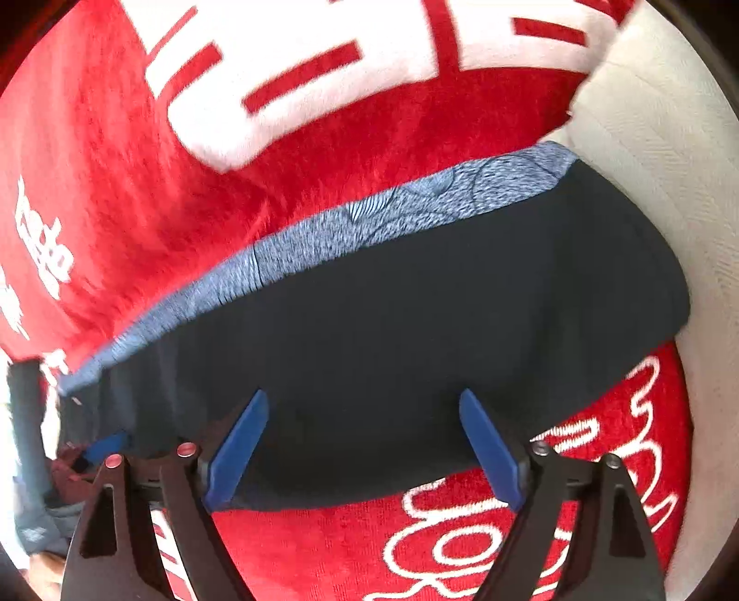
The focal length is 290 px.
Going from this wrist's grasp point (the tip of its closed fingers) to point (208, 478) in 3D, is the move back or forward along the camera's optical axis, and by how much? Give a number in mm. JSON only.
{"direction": "back", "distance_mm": 65}

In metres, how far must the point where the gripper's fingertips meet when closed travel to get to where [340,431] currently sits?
0.02

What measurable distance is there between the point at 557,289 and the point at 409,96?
13.8 cm

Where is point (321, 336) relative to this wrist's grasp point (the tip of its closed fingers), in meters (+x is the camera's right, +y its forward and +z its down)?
(-0.023, 0.018, -0.026)

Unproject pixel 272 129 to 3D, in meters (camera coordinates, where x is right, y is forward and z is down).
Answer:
(-0.055, 0.138, -0.111)

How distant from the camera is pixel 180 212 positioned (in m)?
0.17

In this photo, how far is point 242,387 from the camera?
5.89 inches

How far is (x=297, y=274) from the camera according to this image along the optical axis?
6.33 inches

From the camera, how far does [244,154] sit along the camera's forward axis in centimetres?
14.7

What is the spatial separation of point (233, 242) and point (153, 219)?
75 millimetres

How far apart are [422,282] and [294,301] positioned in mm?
71

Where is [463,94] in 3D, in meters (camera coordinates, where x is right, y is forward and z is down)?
(0.061, 0.129, -0.137)

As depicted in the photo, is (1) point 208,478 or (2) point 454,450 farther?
(2) point 454,450

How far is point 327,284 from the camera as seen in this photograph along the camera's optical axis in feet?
0.51

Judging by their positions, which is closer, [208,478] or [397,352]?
[208,478]

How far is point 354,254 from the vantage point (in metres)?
0.15

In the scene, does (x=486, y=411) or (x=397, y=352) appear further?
(x=397, y=352)

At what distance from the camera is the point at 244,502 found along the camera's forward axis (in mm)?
131

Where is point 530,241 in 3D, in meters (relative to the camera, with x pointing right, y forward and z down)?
(0.091, 0.134, -0.041)

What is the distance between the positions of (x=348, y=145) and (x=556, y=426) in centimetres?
20.2

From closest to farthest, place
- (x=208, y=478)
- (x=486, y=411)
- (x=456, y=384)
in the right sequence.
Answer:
1. (x=208, y=478)
2. (x=486, y=411)
3. (x=456, y=384)

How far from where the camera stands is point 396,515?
11.8cm

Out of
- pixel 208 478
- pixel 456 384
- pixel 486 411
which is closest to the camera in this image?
pixel 208 478

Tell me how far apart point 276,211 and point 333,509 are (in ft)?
0.67

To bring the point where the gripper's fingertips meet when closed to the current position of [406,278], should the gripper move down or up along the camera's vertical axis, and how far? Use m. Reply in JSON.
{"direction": "up", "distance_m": 0.055}

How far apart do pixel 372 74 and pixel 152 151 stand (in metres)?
0.14

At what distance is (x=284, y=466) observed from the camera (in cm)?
13.1
